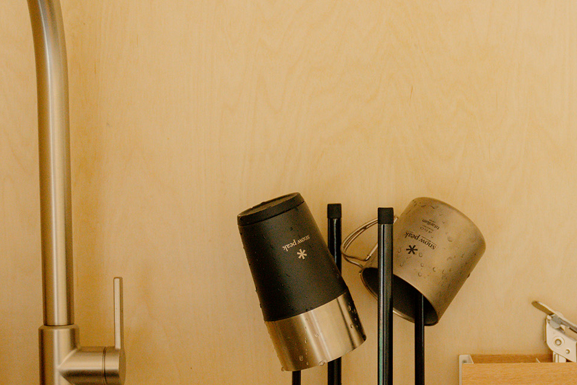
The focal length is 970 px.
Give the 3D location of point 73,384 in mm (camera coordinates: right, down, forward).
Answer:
(-239, 214, 1088)

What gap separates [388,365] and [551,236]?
0.30 m

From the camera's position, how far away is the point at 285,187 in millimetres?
1211

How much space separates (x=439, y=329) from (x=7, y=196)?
1.85ft

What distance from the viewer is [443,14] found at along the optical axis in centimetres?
120

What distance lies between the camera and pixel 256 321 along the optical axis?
47.8 inches

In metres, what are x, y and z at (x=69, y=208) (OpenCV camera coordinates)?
(-0.24, 0.02, 1.10)

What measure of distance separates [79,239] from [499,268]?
0.53 metres

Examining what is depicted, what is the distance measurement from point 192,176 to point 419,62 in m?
0.32

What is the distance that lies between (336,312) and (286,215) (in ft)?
0.39

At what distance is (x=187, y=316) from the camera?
1.22 m

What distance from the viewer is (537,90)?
1.19 meters

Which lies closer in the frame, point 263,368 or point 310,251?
point 310,251

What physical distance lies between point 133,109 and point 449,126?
0.39 m

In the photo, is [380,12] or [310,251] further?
[380,12]

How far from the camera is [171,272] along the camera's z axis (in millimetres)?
1225

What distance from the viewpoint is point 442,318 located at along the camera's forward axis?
3.93 feet

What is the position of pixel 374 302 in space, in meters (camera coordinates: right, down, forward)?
(0.11, 0.14, 1.20)

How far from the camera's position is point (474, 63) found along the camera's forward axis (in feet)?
3.93

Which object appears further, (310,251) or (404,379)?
(404,379)

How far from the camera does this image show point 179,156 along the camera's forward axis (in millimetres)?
1222
